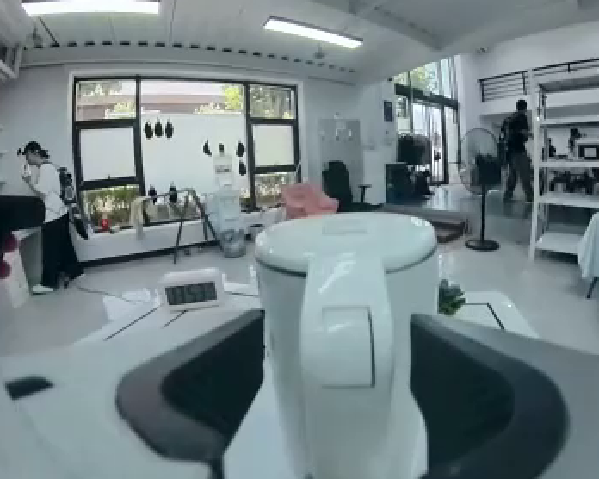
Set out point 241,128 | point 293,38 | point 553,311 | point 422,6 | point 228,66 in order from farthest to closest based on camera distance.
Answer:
point 241,128
point 228,66
point 293,38
point 422,6
point 553,311

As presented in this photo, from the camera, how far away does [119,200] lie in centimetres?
346.9

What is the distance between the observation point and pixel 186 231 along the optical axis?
3.664 meters

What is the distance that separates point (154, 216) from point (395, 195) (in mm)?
4085

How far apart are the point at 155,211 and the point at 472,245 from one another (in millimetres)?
4163

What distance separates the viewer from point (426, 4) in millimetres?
1920

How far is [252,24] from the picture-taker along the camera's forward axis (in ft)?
8.247

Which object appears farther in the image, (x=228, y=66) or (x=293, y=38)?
(x=228, y=66)

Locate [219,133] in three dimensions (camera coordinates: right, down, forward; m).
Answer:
(-1.300, -1.627, 3.848)

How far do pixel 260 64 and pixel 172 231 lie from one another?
2839 millimetres

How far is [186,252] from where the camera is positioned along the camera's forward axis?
145.01 inches

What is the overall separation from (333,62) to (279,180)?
2279 millimetres

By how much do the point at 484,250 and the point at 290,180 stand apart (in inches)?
129.31

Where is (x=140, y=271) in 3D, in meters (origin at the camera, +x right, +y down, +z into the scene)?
(-1.971, 0.441, 3.085)

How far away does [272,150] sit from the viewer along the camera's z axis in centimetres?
430.0

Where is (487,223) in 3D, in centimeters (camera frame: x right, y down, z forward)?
(278.8, -15.3, 328.1)

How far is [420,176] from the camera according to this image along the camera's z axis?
4.942 meters

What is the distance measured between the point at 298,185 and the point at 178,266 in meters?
1.974

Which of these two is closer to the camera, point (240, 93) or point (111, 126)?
point (111, 126)

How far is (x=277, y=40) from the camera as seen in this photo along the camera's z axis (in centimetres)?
294.9

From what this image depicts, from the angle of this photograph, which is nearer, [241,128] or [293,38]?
[293,38]

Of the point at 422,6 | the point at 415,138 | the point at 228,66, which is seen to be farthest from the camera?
the point at 415,138

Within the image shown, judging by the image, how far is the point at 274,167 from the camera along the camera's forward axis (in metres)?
4.387
